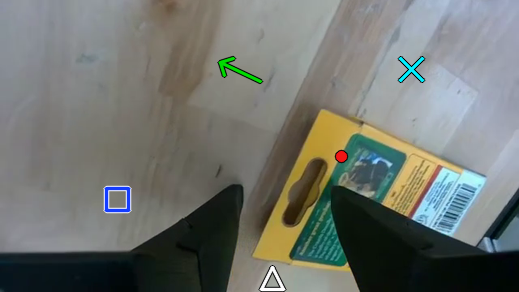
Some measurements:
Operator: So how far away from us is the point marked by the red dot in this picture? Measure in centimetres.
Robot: 10.0
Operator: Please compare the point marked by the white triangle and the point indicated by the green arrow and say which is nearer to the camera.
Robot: point indicated by the green arrow
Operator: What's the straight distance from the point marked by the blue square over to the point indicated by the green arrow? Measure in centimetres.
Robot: 5.5
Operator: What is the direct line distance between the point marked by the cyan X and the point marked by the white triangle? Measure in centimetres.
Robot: 11.0
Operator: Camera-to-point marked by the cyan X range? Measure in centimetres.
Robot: 9.5
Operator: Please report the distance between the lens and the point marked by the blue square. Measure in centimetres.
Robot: 8.5
